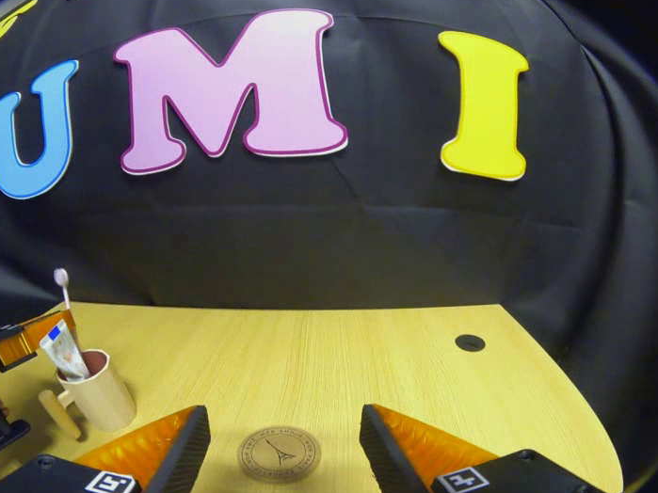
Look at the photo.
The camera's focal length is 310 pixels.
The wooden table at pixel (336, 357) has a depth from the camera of 440 millimeters.
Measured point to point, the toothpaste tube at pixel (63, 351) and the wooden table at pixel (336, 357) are 379 millimeters apart.
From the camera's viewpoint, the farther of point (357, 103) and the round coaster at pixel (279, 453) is point (357, 103).
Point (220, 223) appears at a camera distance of 485 millimeters.
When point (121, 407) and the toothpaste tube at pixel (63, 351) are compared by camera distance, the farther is point (121, 407).
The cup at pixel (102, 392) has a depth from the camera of 225 millimeters.
